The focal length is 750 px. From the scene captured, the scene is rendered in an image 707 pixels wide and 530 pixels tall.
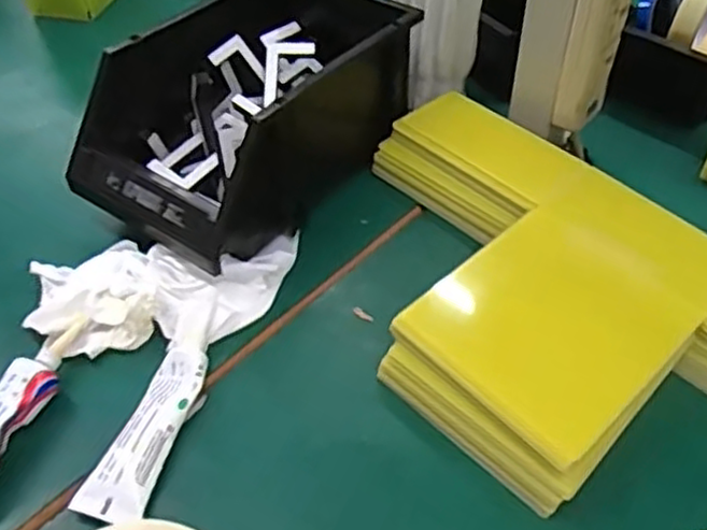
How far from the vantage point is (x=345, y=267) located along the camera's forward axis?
558 mm

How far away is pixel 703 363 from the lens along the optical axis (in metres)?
0.470

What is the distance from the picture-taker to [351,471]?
45.8cm

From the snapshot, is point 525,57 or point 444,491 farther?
point 525,57

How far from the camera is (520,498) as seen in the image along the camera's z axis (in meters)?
0.430

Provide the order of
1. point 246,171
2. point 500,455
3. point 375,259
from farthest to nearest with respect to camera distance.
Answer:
point 375,259 → point 246,171 → point 500,455

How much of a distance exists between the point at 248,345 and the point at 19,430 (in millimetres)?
143

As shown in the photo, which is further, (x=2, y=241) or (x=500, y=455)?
(x=2, y=241)

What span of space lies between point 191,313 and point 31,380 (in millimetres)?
101

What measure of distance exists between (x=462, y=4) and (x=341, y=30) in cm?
13.3

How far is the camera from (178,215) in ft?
1.705

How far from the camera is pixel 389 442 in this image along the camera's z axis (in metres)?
0.471

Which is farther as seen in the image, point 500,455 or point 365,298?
point 365,298

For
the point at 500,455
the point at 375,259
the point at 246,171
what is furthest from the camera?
the point at 375,259

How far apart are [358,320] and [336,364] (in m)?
0.038

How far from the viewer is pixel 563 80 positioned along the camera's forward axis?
56.6cm

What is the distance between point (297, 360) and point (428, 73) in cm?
28.9

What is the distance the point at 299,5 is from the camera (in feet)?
2.141

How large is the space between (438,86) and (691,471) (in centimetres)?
37.1

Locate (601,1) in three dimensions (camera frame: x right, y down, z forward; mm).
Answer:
(175, -186, 506)

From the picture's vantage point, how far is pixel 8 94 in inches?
28.54

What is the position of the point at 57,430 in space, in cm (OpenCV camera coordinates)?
(-18.3, 10.2, 48.4)

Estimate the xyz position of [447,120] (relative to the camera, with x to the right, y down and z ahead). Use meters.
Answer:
(0.076, -0.117, 0.596)
